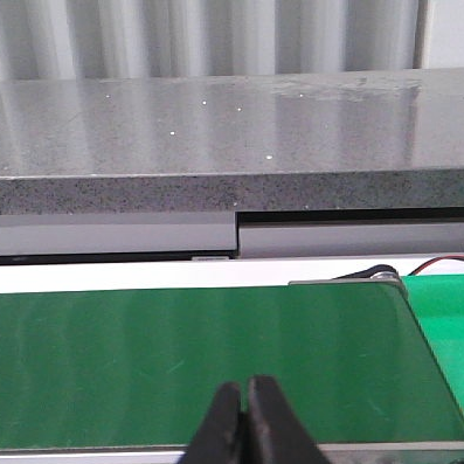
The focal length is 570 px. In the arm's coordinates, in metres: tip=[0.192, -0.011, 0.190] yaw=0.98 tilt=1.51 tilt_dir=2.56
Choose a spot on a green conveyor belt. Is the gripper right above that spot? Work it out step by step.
Green conveyor belt: pixel (140, 364)
Where the gripper would land: below the picture
Error right in the picture ≈ -0.065 m
Error up in the picture ≈ 0.176 m
Picture right, in the arm's axes = (cos(yaw), sin(yaw)) = (cos(0.98), sin(0.98)) = (0.557, 0.830)
Picture up, in the arm's axes = (-sin(yaw), cos(yaw)) = (-0.830, 0.557)
Move = error right × picture right + error up × picture up = -0.065 × (0.557, 0.830) + 0.176 × (-0.830, 0.557) = (-0.182, 0.044) m
Target = tip + move = (0.192, -0.011) + (-0.182, 0.044) = (0.010, 0.033) m
Length of the move = √((-0.182)² + 0.044²) = 0.187 m
Lined up (within 0.02 m)? 0.187 ≥ 0.02, so no
